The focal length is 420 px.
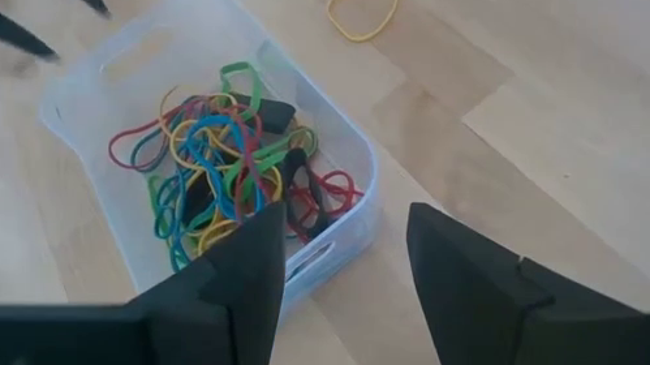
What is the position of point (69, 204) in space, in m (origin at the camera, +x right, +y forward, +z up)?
(-0.198, 0.318, -0.017)

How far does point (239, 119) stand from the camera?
0.264 meters

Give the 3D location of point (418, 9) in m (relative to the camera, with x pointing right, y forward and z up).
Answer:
(0.070, 0.314, 0.129)

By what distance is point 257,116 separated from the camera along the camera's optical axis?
0.272 metres

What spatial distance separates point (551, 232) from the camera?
0.233 metres

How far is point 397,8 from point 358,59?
0.053 metres

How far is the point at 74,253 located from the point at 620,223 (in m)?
0.344

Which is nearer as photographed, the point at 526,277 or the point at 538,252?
the point at 526,277

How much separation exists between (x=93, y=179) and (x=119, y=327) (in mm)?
332

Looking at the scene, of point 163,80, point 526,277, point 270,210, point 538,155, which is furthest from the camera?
point 163,80

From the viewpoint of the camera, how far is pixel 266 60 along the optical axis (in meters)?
0.330

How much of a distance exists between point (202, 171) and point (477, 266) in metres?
0.214

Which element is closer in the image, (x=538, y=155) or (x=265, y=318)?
(x=265, y=318)

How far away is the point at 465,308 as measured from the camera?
79 mm

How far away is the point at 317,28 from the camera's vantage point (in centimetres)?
33.1

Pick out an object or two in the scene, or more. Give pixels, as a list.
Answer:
- bin [98, 72]

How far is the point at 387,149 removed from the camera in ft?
0.901

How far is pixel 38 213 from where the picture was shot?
32.2 cm
